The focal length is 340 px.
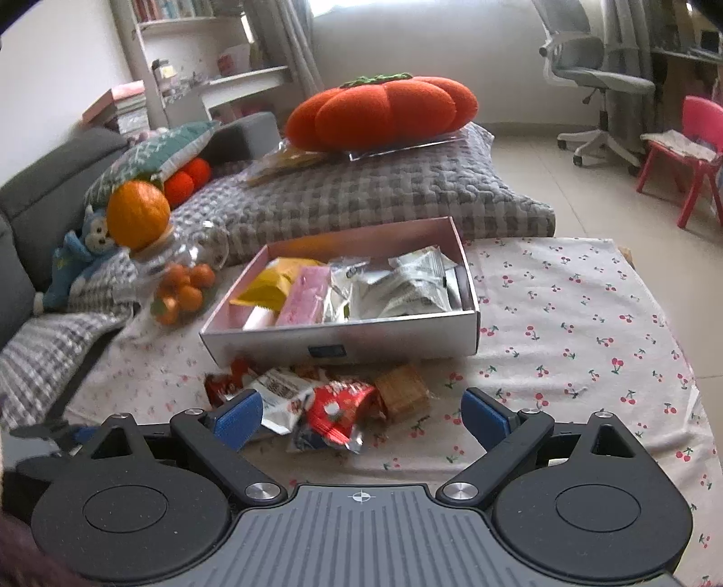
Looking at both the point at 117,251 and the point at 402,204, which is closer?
the point at 402,204

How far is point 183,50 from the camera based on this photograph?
131.8 cm

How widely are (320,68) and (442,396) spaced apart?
7.358 ft

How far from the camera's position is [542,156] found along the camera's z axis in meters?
1.466

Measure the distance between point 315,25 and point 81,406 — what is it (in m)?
2.329

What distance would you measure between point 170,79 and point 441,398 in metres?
1.820

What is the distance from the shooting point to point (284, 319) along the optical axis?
298 mm

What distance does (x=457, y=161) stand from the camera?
1.536ft

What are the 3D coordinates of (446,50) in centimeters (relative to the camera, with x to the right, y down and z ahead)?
(50.9, -159.2, 155.8)

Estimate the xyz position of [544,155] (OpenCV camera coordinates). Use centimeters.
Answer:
(96.8, -83.0, 146.7)

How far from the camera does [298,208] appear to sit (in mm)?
487

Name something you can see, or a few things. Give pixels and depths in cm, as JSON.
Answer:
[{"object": "square golden-brown wrapped biscuit", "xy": [402, 391], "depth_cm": 25.4}, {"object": "grey waffle-knit blanket", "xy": [362, 194], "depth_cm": 46.0}, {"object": "plush orange pumpkin cushion", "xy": [384, 113], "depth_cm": 46.2}]

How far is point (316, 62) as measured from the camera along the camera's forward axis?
1730 mm

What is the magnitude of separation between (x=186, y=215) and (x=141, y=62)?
1213 millimetres

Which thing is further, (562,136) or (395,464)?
(562,136)

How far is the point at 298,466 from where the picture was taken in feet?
0.794

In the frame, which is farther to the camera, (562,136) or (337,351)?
(562,136)

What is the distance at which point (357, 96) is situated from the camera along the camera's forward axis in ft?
1.541
